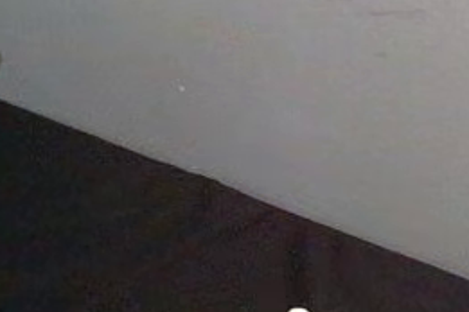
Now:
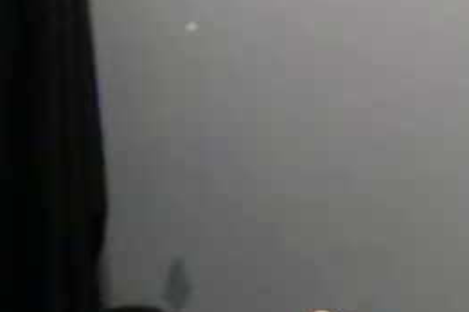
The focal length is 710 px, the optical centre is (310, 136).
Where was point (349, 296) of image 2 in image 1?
[164, 30]
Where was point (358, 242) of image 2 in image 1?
out of view
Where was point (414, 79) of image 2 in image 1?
out of view
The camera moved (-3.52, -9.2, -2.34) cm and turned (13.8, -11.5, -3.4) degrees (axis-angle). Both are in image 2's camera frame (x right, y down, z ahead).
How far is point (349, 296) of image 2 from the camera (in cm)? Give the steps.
In image 1: (164, 30)
Lens distortion: small
With the camera's turn undone = (164, 30) rotated by (-13.8, 11.5, 3.4) degrees = (311, 199)
Disparity in y = 199 - 296 = -97 px
Pixels from centre = 199 - 136 = 63 px
Depth = (focal length * move down - pixels from centre * move ahead) / disparity = (710 * (-9.2) - 63 * (-2.34)) / (-97) = (-6532 - (-147.42)) / (-97) = -6384.58 / (-97) = 65.8 cm
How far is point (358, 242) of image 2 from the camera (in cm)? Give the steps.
In image 1: out of view, so can't triangulate
Depth by eye ≈ 63.1 cm
